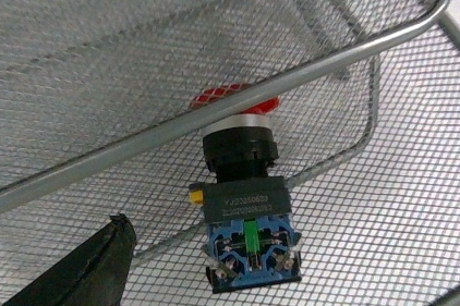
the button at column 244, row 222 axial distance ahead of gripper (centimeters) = 5
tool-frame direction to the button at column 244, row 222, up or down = down
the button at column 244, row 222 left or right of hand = left
